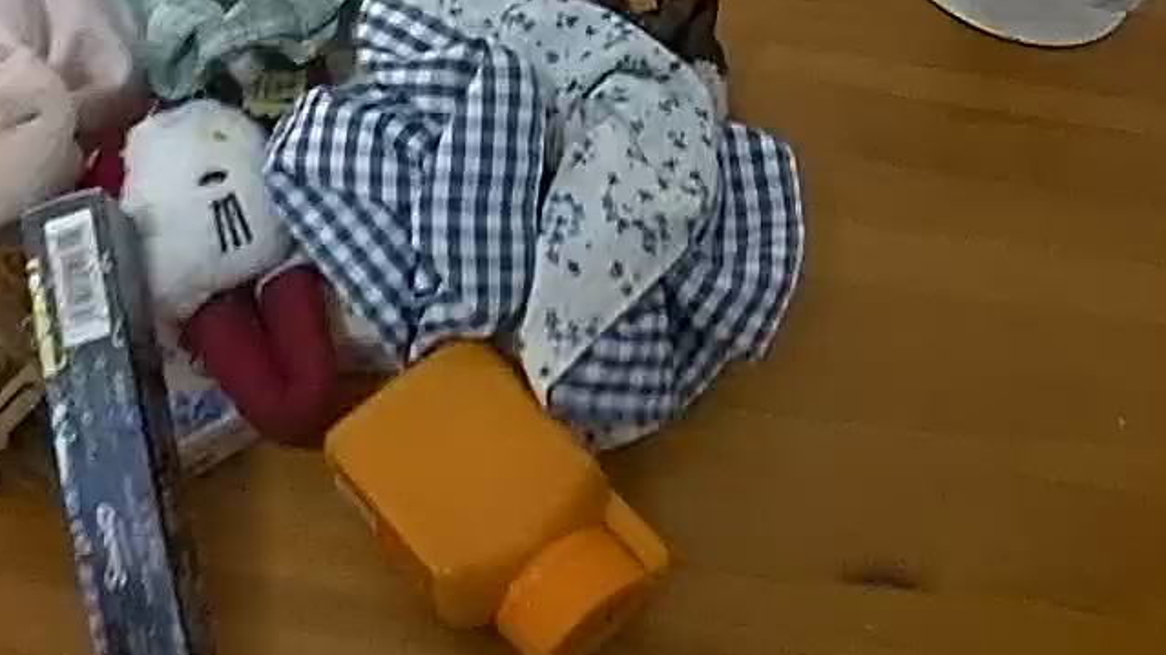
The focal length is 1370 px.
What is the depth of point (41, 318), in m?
0.320
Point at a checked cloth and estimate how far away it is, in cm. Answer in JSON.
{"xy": [533, 179], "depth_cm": 31.7}
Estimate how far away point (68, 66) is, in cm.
35.8
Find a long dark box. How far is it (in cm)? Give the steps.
Location: (135, 524)
Edges: (68, 529), (178, 509)
Apparent size = √((178 − 68)² + (529 − 509)²) = 112 px
True size ≈ 2.6 cm
Distance = focal length × true size ÷ apparent size = 1370 × 2.6 ÷ 112 = 31.8 cm
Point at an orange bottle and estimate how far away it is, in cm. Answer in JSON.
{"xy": [497, 509], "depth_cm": 30.7}
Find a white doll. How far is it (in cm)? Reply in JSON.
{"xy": [216, 214], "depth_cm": 33.3}
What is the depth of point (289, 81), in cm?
37.2
